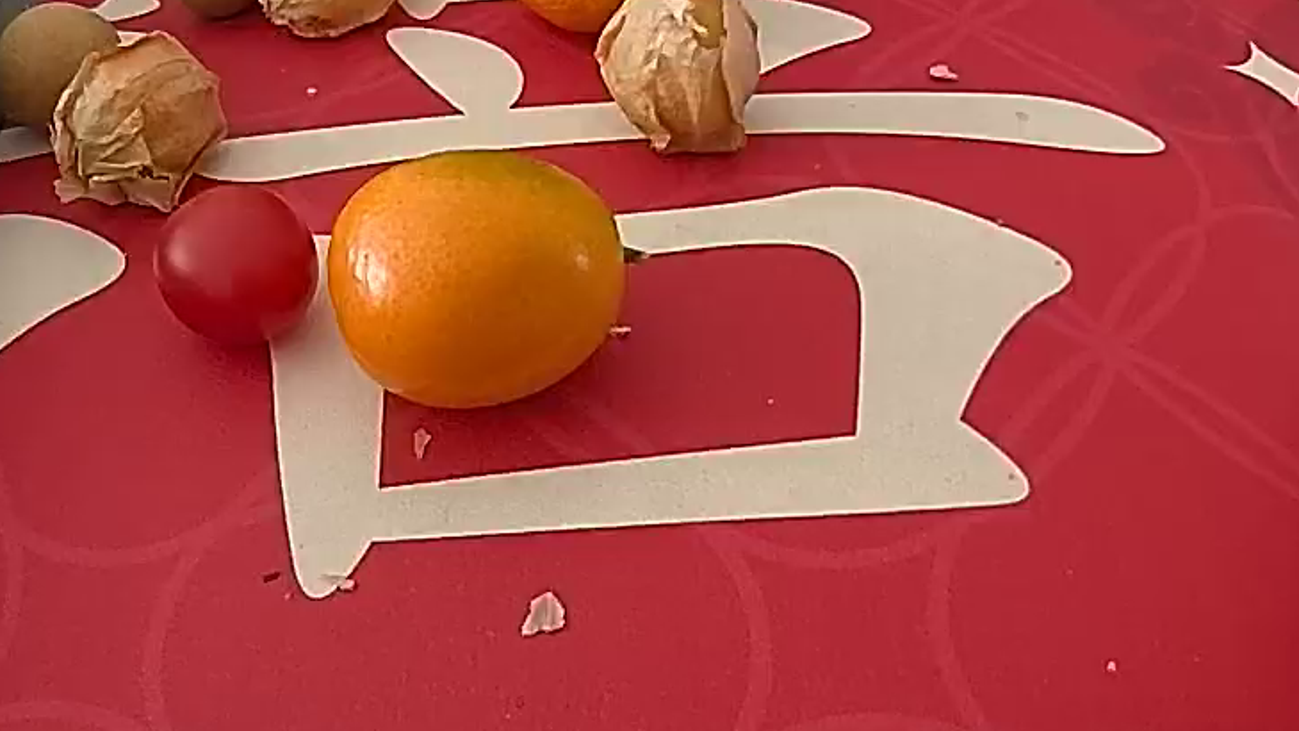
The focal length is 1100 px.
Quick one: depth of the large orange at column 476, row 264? Approx. 126 mm
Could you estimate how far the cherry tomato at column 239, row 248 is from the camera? Approx. 143 mm
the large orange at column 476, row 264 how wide Approx. 37 mm
